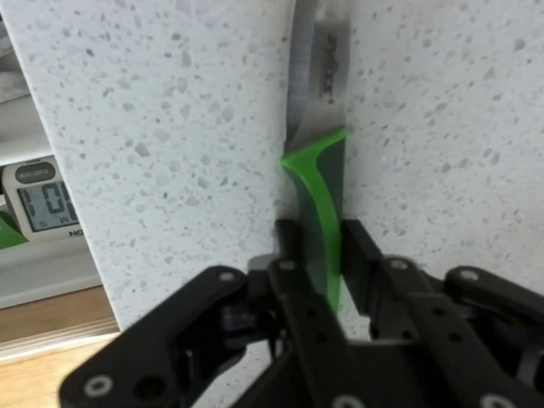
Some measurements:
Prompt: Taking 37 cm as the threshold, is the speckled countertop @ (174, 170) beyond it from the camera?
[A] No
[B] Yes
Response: [A] No

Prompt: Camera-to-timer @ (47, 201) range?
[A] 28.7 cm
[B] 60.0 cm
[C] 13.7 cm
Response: [A] 28.7 cm

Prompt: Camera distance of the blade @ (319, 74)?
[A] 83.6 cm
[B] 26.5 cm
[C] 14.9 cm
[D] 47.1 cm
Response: [C] 14.9 cm

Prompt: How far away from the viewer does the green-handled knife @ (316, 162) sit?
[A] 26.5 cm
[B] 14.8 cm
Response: [B] 14.8 cm

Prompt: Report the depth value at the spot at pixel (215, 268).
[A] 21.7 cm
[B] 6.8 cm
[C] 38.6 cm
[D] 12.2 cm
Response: [D] 12.2 cm

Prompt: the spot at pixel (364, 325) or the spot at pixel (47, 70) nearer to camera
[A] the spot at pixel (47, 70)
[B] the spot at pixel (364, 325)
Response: [A] the spot at pixel (47, 70)

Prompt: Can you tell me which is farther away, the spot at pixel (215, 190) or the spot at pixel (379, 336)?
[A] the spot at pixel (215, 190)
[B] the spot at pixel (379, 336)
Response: [A] the spot at pixel (215, 190)

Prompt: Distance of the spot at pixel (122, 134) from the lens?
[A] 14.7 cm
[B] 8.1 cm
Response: [A] 14.7 cm

